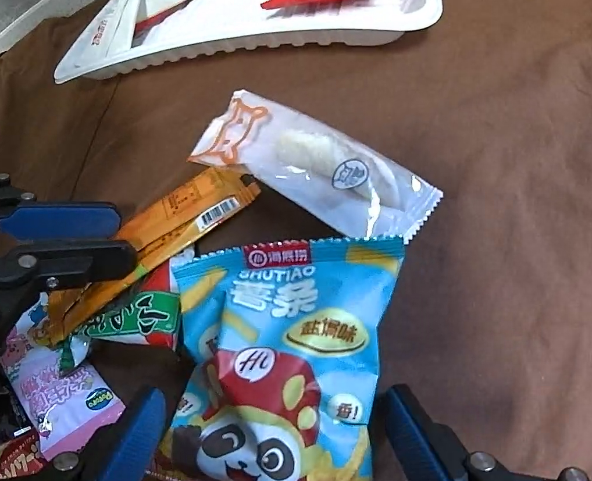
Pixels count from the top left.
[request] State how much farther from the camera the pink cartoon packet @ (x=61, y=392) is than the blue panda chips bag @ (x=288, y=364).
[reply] about 2.9 cm
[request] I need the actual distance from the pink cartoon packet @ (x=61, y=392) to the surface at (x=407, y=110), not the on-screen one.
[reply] about 21.2 cm
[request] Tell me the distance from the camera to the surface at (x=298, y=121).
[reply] about 15.8 cm
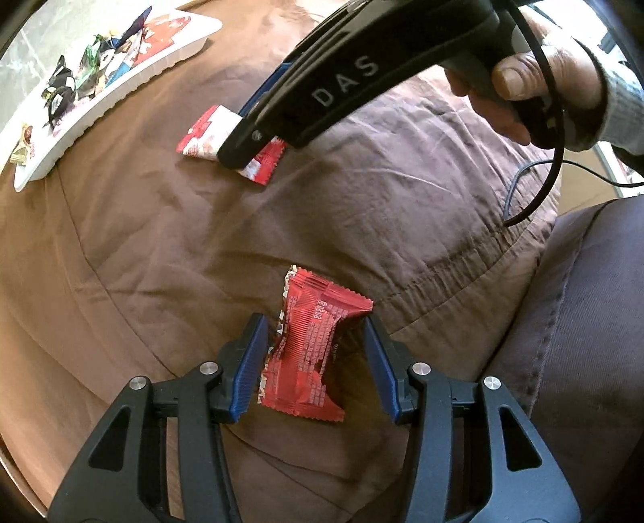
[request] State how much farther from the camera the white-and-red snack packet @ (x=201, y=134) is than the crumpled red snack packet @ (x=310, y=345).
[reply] about 3.1 cm
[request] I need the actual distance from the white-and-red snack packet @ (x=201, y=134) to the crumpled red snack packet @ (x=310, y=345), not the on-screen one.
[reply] about 15.5 cm
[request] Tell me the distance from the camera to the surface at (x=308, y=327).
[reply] about 11.8 cm
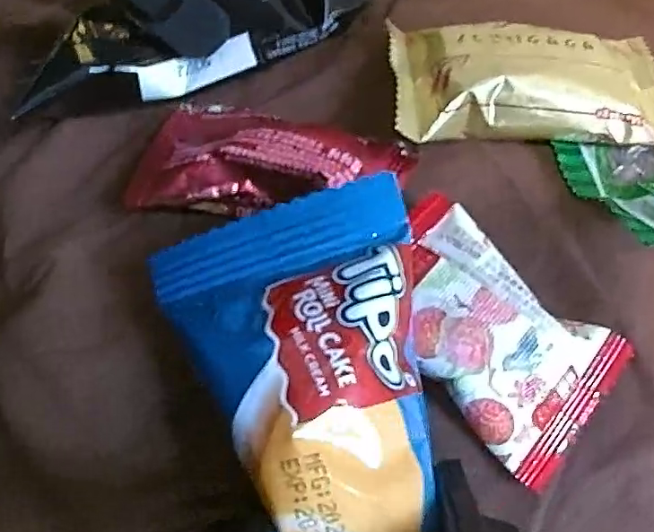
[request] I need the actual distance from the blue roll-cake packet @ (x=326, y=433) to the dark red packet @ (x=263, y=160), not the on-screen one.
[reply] about 7.2 cm
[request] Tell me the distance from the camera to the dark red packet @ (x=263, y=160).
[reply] about 13.4 cm
